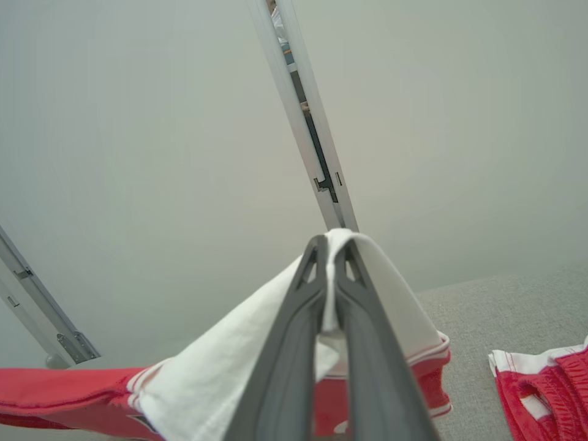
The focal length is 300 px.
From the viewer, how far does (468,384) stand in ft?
0.928

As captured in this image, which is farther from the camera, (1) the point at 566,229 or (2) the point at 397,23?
(1) the point at 566,229

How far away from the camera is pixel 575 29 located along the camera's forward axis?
1.709 ft

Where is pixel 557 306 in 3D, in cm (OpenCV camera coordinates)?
(31.4, 10.4, 32.8)

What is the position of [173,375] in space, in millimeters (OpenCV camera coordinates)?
(-51, 67, 133)

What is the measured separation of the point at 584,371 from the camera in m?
0.215

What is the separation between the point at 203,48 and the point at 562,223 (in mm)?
935

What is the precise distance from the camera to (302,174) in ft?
2.448

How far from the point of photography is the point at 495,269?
2.418 feet

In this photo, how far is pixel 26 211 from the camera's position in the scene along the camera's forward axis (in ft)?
3.031

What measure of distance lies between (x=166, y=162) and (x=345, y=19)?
537 millimetres

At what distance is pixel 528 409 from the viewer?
23.3cm

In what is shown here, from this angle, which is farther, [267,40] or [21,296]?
[21,296]

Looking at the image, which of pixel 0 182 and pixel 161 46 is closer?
pixel 161 46

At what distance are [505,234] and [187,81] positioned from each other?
2.773 feet

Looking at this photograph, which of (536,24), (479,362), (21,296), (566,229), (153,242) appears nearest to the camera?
(479,362)

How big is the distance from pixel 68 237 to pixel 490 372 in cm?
108.6

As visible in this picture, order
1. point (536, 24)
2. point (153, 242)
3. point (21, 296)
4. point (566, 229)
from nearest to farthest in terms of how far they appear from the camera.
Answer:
point (536, 24)
point (566, 229)
point (153, 242)
point (21, 296)

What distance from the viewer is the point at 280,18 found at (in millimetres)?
636

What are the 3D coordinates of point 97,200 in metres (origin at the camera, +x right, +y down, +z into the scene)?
(-0.541, -0.054, 0.870)

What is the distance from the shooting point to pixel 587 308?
12.19 inches

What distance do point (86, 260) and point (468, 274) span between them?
1.104 metres

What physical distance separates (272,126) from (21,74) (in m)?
0.645
